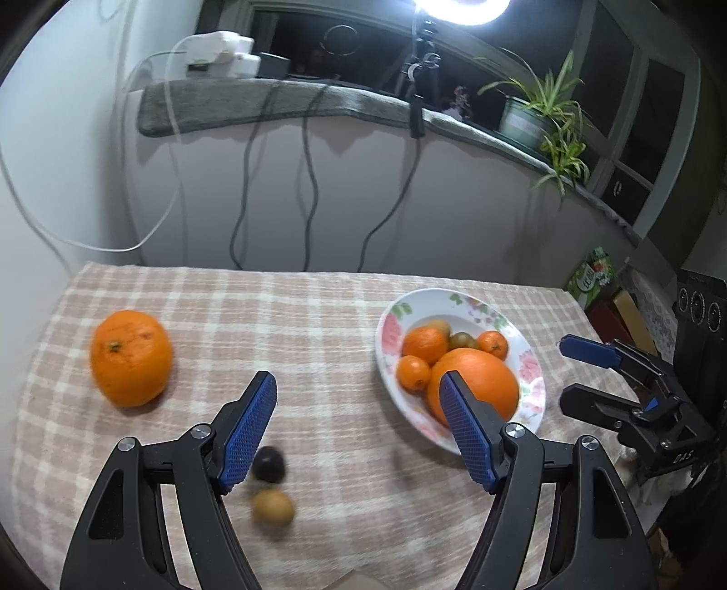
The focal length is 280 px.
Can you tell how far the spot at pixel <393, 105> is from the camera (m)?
0.333 metres
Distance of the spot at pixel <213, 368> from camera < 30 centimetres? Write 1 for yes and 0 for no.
1
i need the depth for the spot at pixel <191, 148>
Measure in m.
0.312 metres
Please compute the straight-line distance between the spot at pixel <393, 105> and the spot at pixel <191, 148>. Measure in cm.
30.5 centimetres
